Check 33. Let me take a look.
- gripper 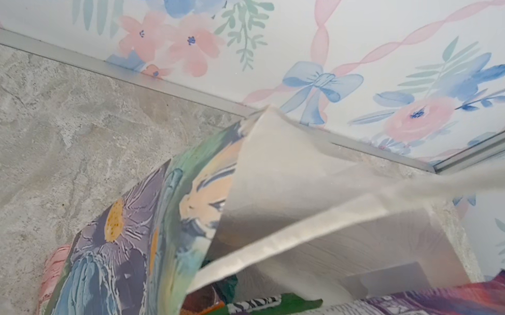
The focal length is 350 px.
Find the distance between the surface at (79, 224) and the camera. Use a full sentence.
The camera is separated from the surface at (79, 224) by 32 cm.
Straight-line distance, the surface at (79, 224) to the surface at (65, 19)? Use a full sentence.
The surface at (65, 19) lies at a distance from the surface at (79, 224) of about 24 cm.
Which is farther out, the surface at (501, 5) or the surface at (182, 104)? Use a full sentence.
In terms of distance to the camera, between the surface at (501, 5) and the surface at (182, 104) the larger belongs to the surface at (501, 5).
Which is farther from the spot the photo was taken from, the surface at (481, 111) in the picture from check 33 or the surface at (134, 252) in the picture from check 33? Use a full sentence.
Between the surface at (481, 111) in the picture from check 33 and the surface at (134, 252) in the picture from check 33, the greater distance from the camera belongs to the surface at (481, 111) in the picture from check 33.
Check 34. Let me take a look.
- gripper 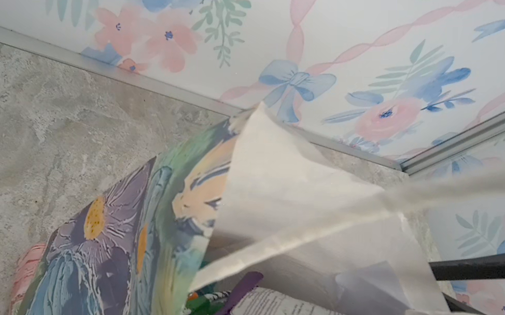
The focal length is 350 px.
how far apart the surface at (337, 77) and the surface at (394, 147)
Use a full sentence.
Measured in 3D, the distance from the surface at (337, 77) to the surface at (394, 147) is 35 cm.
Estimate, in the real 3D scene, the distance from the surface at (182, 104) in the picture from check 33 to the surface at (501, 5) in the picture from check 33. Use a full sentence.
Measured point to point, the surface at (182, 104) in the picture from check 33 and the surface at (501, 5) in the picture from check 33 are 45 cm apart.
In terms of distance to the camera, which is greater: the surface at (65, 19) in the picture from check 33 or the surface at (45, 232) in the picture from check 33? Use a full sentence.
Given the surface at (65, 19) in the picture from check 33 and the surface at (45, 232) in the picture from check 33, the farther one from the lens is the surface at (65, 19) in the picture from check 33.
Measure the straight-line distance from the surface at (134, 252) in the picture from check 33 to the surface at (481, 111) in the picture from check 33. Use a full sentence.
Between the surface at (134, 252) in the picture from check 33 and the surface at (481, 111) in the picture from check 33, the distance is 83 cm.
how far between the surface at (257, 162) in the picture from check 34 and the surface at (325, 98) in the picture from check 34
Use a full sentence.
The estimated distance from the surface at (325, 98) in the picture from check 34 to the surface at (257, 162) in the picture from check 34 is 56 cm.
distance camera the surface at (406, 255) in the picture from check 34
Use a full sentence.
The range from the camera to the surface at (406, 255) in the picture from check 34 is 22 cm.
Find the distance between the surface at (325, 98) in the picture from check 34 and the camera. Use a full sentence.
Looking through the camera, the surface at (325, 98) in the picture from check 34 is about 69 cm away.
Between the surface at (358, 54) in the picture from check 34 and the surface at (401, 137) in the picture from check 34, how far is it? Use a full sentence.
The estimated distance from the surface at (358, 54) in the picture from check 34 to the surface at (401, 137) in the picture from check 34 is 34 cm.
